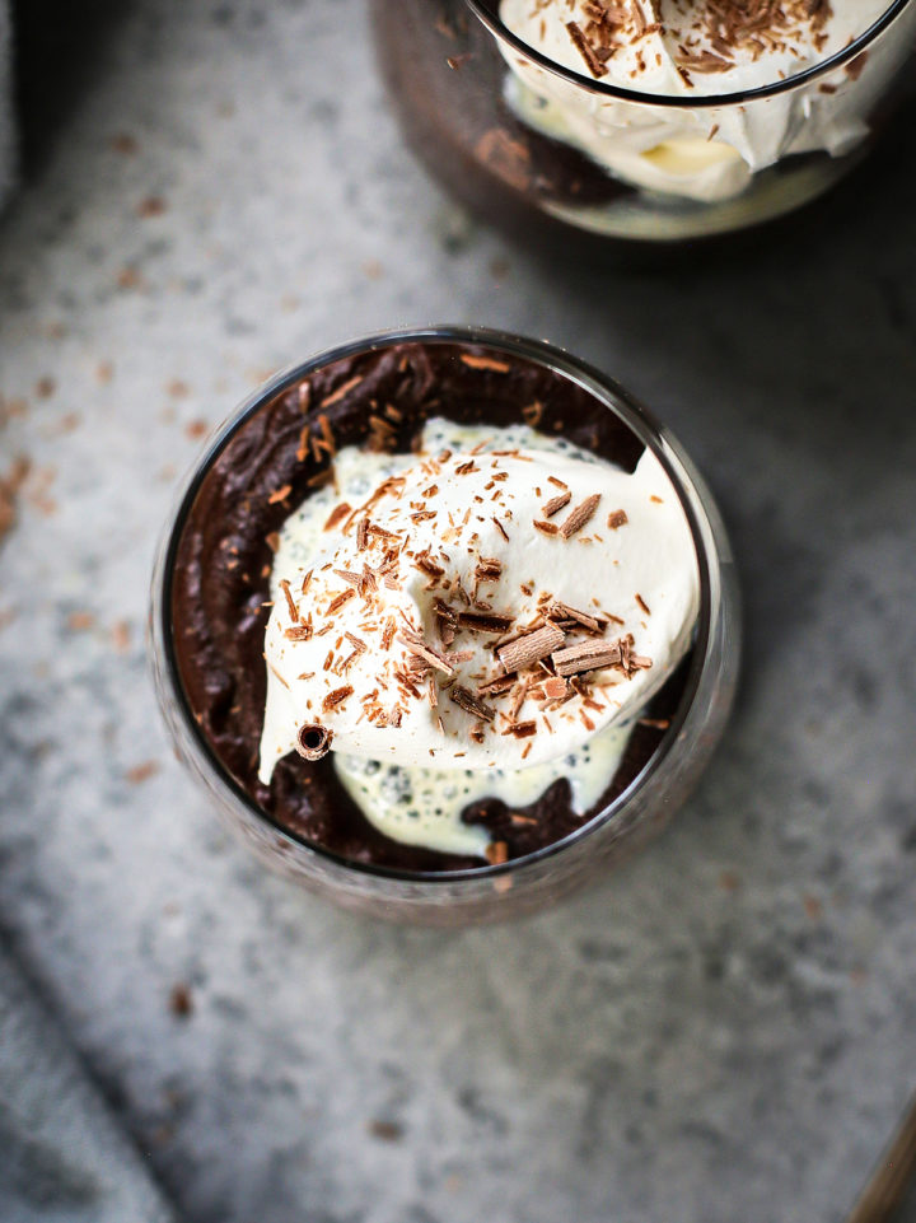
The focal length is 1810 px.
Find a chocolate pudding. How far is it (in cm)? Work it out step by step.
Position in the image: (307, 474)
Edges: (383, 867), (395, 344)
Size in the image = √((395 - 383)² + (867 - 344)²) = 523 px
Real size ≈ 7.6 cm
Depth = focal length · real size / size in the image = 1810 · 7.6 / 523 = 26.3 cm
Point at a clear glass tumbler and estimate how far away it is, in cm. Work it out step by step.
Position in the image: (557, 857)
Edges: (227, 821), (725, 536)
Size in the image = √((725 - 227)² + (821 - 536)²) = 574 px
Real size ≈ 8.4 cm
Depth = focal length · real size / size in the image = 1810 · 8.4 / 574 = 26.5 cm
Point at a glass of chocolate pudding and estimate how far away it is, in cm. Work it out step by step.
Position in the image: (447, 622)
Edges: (381, 337), (513, 913)
Size in the image = √((513 - 381)² + (913 - 337)²) = 591 px
Real size ≈ 8.4 cm
Depth = focal length · real size / size in the image = 1810 · 8.4 / 591 = 25.7 cm
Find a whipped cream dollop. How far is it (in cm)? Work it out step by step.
Position in the image: (473, 622)
Edges: (263, 745), (680, 504)
Size in the image = √((680 - 263)² + (745 - 504)²) = 482 px
Real size ≈ 6.5 cm
Depth = focal length · real size / size in the image = 1810 · 6.5 / 482 = 24.4 cm
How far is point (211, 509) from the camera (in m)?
0.265
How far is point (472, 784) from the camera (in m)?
0.262
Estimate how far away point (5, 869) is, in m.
0.320
